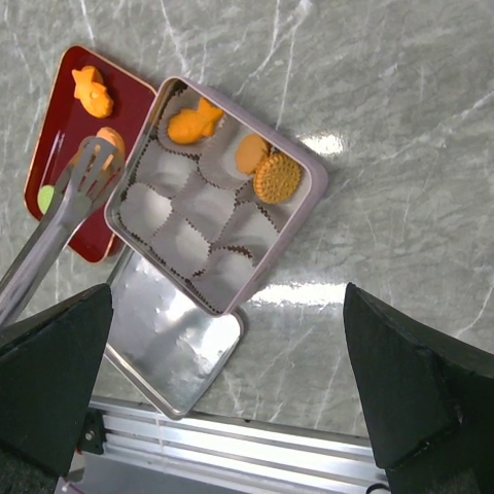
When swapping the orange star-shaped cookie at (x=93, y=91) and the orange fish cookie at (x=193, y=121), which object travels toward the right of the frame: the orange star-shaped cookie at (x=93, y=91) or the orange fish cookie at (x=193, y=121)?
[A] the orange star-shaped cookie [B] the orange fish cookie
[A] the orange star-shaped cookie
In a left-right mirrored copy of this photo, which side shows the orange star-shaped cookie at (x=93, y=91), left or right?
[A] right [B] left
[A] right
